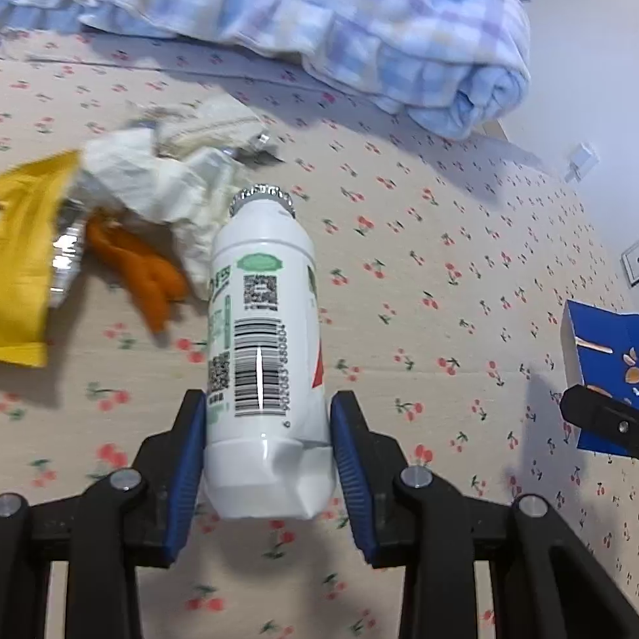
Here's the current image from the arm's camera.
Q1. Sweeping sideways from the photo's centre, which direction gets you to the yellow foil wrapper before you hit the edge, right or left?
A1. Left.

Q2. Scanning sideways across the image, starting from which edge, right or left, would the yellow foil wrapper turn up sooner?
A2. Left.

